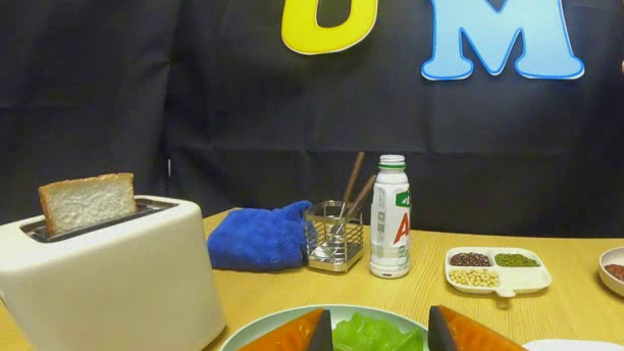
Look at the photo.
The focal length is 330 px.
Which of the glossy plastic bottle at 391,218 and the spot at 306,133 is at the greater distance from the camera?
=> the spot at 306,133
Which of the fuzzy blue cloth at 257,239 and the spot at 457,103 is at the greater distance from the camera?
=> the spot at 457,103
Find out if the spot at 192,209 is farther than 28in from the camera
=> no
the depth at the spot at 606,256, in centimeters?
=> 36.2cm
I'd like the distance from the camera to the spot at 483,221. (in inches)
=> 24.6in
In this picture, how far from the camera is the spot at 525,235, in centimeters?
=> 58.9cm
